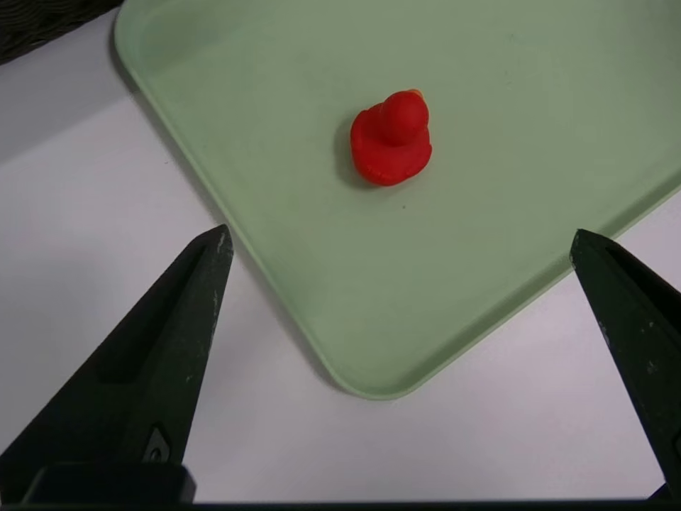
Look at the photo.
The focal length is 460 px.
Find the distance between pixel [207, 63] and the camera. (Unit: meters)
I'd estimate 0.269 m.
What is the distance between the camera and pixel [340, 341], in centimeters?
Depth: 25.5 cm.
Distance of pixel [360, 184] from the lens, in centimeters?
Around 26.8 cm.
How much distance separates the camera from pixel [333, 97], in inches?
Approximately 10.7 in.
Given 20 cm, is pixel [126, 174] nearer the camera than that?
No.
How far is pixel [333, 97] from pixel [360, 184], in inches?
Close to 2.2 in.
